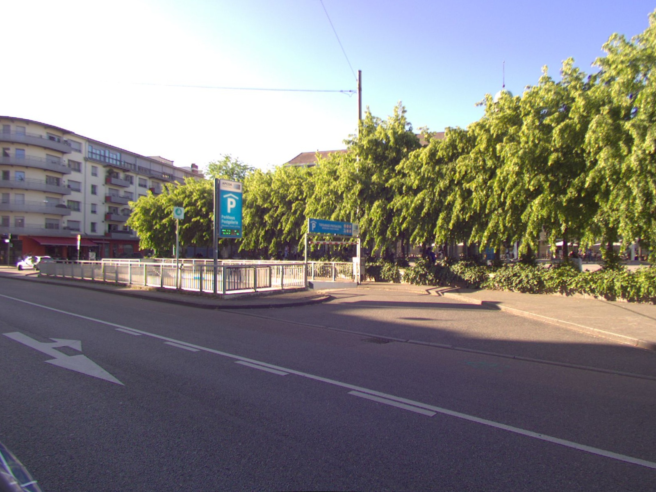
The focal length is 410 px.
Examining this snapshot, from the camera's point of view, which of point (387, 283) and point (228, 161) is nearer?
point (387, 283)

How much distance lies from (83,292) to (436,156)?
15930 millimetres

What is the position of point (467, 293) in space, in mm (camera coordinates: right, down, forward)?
(4966, 1659, 14657)

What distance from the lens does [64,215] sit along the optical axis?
55174 millimetres

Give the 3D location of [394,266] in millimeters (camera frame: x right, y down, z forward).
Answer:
(3335, 999, 20501)

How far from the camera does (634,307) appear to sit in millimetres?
10986

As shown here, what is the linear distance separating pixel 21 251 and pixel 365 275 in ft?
167

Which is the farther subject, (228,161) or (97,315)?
(228,161)

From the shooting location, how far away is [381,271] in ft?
67.2

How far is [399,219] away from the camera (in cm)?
1775

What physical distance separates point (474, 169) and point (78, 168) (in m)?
61.5

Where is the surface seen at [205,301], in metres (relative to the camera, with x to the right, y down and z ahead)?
(-3.97, 1.74, 13.15)

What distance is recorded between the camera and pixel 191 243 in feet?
105

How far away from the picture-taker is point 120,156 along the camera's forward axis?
219 feet

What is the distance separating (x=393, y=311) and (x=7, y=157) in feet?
210

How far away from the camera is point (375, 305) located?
12.5 metres

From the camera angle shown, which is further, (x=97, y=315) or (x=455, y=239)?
(x=455, y=239)

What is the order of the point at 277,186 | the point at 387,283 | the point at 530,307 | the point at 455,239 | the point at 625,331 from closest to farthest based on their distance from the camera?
1. the point at 625,331
2. the point at 530,307
3. the point at 455,239
4. the point at 387,283
5. the point at 277,186

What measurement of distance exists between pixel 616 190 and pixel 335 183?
1319cm

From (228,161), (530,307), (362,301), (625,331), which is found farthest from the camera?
(228,161)

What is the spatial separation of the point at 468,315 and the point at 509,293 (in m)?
4.90

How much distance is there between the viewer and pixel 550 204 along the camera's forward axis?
1359 centimetres

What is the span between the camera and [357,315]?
10.9 meters
